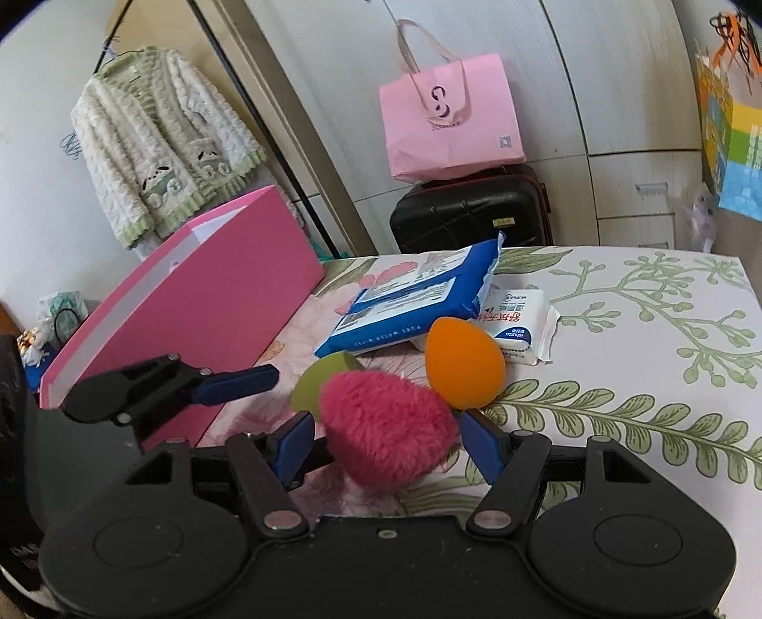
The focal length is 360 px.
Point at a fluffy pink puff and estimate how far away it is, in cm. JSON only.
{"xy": [390, 428], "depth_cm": 15.1}
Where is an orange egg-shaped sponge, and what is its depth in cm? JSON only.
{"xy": [464, 360], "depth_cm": 15.9}
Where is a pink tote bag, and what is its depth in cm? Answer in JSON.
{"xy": [451, 123], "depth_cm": 66.5}
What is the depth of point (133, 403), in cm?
16.0
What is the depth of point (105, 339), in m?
0.328
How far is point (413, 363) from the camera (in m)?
0.225
